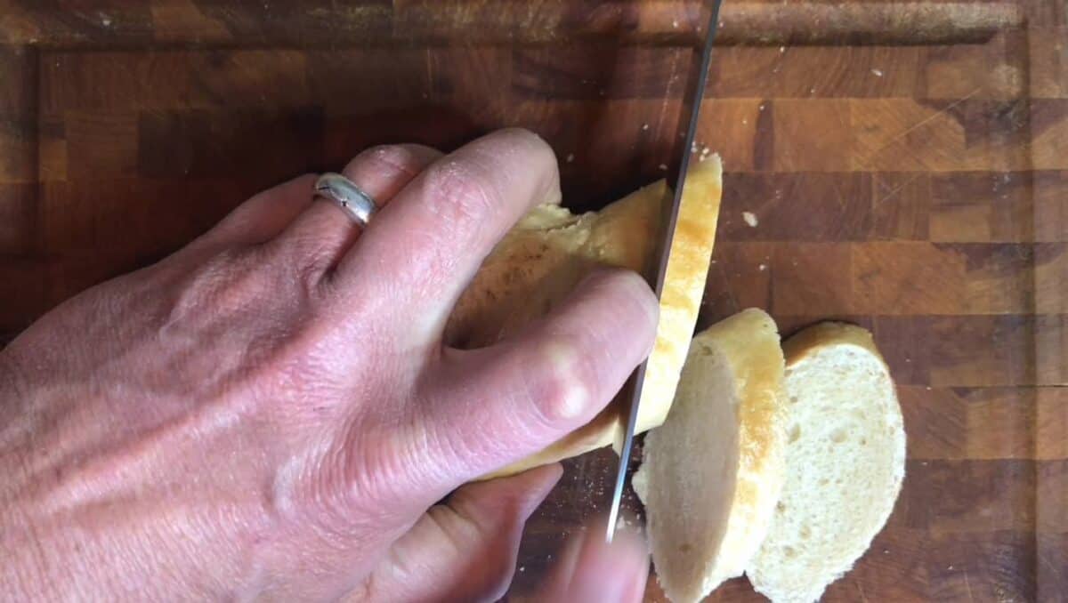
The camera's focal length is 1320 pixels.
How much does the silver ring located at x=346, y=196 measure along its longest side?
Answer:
2.0 cm
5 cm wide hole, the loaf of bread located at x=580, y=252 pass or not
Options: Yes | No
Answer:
No
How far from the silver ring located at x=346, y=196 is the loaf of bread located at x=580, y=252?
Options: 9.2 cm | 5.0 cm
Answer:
9.2 cm
